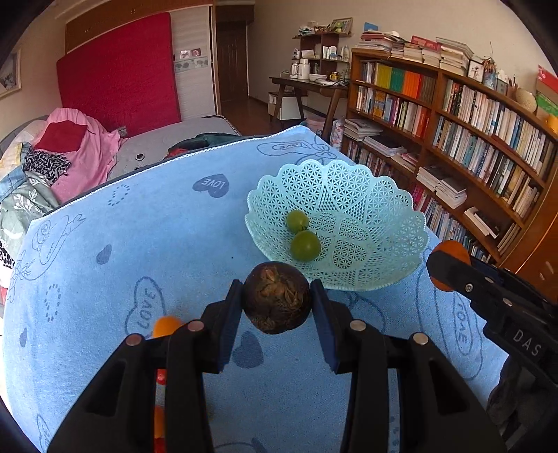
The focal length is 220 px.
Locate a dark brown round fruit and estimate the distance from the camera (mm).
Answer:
(276, 302), 106 mm

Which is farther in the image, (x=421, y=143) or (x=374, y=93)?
(x=374, y=93)

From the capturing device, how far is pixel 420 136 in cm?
109.9

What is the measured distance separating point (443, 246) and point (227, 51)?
555.9cm

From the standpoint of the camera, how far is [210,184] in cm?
35.9

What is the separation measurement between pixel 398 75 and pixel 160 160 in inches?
68.82

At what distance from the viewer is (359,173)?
0.30 m

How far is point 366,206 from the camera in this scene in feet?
0.97

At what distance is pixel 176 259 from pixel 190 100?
10.614ft

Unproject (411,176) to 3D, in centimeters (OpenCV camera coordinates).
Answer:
(91.3, -36.6, 121.3)

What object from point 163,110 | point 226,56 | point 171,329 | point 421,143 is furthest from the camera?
point 226,56

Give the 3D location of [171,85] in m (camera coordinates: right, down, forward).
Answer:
(-1.376, -1.891, 2.072)

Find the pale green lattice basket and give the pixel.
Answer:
(370, 279)

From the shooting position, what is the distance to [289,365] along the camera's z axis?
173 mm

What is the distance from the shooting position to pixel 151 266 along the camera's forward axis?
24.1 centimetres

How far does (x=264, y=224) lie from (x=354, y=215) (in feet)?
0.46

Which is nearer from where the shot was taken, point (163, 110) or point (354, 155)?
point (354, 155)

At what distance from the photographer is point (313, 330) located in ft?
0.64

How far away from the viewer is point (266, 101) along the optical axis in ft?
12.23

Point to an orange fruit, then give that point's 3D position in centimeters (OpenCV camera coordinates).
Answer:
(166,326), at (-10.1, 8.8, 16.5)
